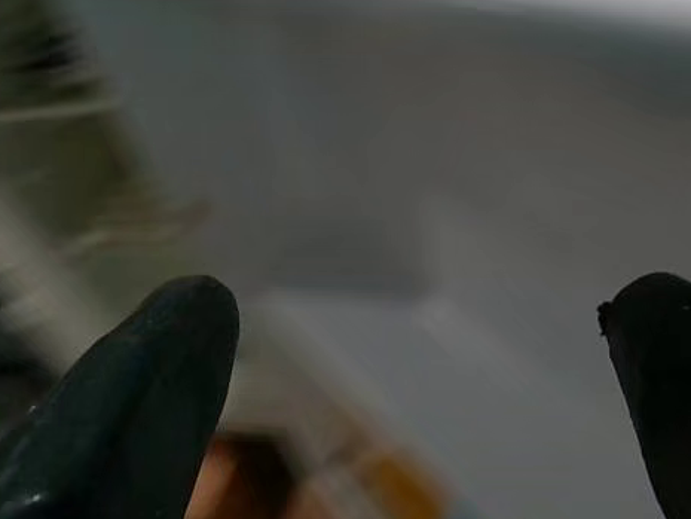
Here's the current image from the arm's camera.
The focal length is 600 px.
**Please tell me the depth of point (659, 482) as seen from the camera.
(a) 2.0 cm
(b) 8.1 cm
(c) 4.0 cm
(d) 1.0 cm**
b

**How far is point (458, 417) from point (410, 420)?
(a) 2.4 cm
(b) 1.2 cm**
a

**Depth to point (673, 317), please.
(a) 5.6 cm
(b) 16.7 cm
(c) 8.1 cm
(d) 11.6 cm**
c

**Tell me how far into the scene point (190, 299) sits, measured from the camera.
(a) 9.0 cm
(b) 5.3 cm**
a

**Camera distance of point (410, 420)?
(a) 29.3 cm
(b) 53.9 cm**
a

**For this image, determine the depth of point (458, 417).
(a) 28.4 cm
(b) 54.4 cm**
a

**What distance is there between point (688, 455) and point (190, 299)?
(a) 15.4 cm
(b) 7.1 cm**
b

